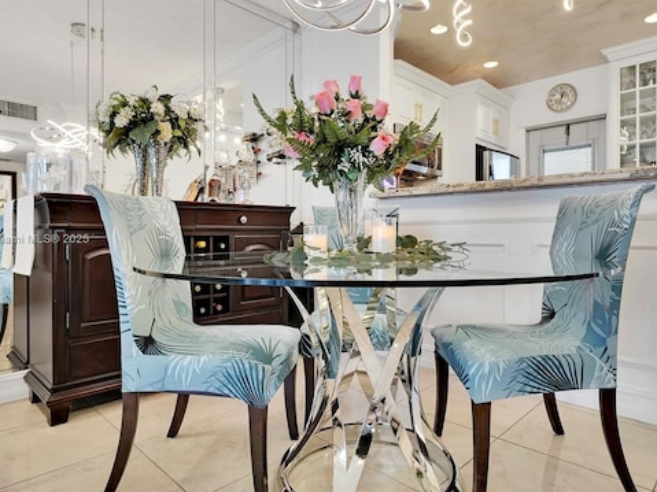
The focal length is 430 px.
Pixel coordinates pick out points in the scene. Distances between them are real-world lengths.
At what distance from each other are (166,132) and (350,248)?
1365 mm

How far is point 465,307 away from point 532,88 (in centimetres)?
359

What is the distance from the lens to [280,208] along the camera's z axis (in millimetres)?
2862

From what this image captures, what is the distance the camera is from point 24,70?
2.30 meters

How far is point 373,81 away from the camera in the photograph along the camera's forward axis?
2905mm

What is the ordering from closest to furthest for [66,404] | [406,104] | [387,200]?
[66,404] < [387,200] < [406,104]

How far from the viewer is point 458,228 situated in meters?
2.44

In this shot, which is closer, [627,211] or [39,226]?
[627,211]

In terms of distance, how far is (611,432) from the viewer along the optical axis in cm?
127

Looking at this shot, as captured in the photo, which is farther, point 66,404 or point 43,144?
point 43,144

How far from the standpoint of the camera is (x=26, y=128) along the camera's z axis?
2.29 meters

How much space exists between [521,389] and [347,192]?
0.85 meters

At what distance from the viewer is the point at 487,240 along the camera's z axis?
231cm

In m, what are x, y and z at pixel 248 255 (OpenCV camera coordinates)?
(-0.34, 0.04, 1.88)

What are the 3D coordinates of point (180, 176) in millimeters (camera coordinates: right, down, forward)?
(-958, -458, 2828)

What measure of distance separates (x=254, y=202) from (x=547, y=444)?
265 centimetres

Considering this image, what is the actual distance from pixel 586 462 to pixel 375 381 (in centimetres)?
89

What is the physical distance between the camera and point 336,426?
1317 millimetres

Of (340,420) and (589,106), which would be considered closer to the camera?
(340,420)

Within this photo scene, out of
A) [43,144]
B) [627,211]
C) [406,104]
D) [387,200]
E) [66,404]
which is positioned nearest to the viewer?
[627,211]

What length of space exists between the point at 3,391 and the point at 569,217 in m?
2.71

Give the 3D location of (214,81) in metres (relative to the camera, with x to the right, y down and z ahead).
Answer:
(-0.80, -1.17, 3.06)

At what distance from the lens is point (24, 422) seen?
196 cm
